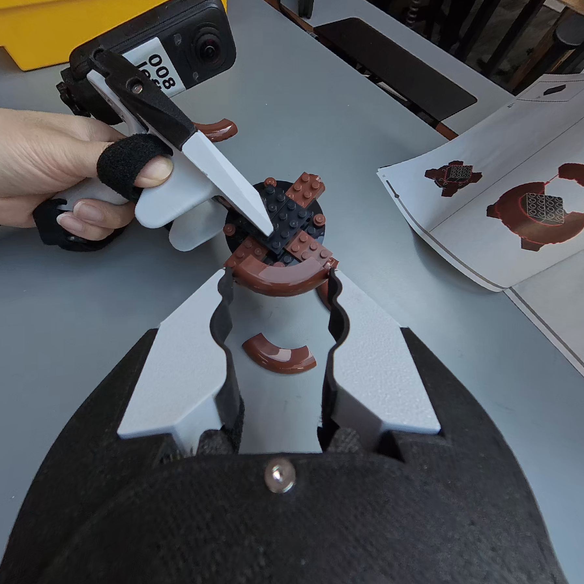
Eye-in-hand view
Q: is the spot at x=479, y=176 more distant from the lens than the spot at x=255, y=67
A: No.
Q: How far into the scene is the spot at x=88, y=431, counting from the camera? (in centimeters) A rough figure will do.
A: Its depth is about 6 cm.
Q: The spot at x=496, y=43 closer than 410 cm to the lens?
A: Yes.
